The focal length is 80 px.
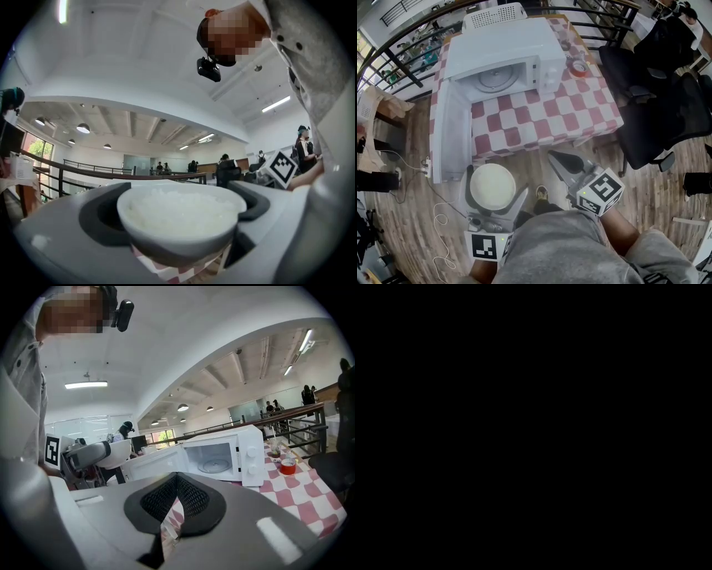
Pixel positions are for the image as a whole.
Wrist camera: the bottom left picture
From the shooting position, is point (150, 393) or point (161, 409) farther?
point (161, 409)

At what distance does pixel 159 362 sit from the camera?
2.102 m

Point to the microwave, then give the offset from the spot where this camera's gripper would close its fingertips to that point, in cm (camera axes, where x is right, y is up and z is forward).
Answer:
(222, 456), offset (37.0, -17.6, 51.8)

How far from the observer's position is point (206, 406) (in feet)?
22.115

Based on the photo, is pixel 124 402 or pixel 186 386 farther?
pixel 186 386

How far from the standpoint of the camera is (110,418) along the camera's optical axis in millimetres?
2995

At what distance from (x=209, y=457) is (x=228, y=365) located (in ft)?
16.541

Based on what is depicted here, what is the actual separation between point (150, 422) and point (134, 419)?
100.34 inches

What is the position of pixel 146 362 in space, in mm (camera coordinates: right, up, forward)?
(-1190, 2472, 2549)

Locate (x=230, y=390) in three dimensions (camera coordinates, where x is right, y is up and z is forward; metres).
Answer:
(4.013, 2.929, 5.474)

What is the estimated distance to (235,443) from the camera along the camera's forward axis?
1.175 ft

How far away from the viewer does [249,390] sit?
4.542 metres

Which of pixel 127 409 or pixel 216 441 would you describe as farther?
pixel 127 409

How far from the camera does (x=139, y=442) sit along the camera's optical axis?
81.09 inches

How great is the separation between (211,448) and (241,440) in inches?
15.71

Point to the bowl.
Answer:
(120,452)

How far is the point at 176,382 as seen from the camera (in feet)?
6.074

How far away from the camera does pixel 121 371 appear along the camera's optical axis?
8.065 feet

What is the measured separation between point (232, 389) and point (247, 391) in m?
1.082
